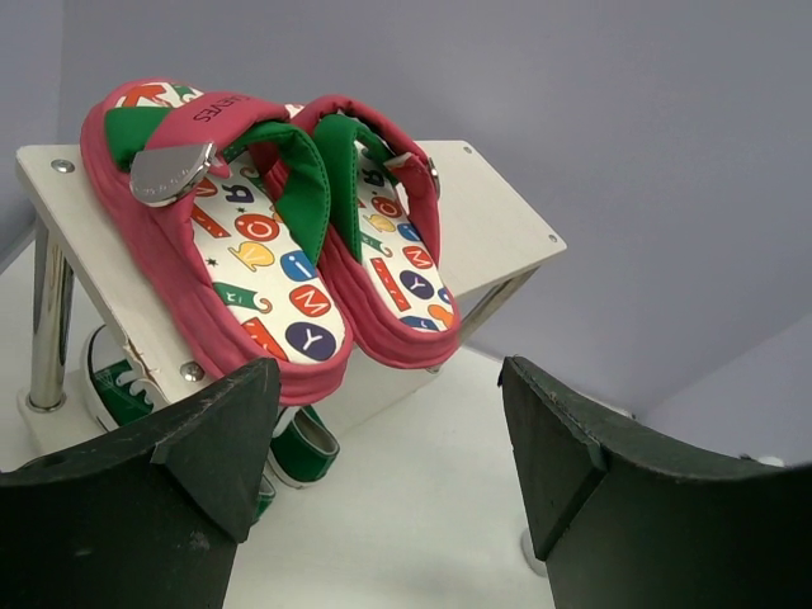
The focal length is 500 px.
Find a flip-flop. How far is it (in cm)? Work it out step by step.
Location: (226, 256)
Edge pixels: (151, 282), (326, 181)
Apparent size = sqrt((326 - 151)**2 + (282 - 181)**2) = 202 px
Actual size ~ 11.0 cm
Distance = focal length * actual size / apparent size = 500 * 11.0 / 202 = 27.2 cm
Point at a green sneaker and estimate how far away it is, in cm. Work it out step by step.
Location: (302, 453)
Edge pixels: (279, 479), (325, 426)
Apparent size = sqrt((325 - 279)**2 + (479 - 426)**2) = 70 px
Actual size ~ 7.4 cm
Distance = focal length * actual size / apparent size = 500 * 7.4 / 70 = 52.9 cm
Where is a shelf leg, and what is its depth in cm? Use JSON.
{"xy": [52, 269], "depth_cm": 33.4}
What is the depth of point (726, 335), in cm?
89.9
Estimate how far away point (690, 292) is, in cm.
82.9
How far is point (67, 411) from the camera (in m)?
0.46
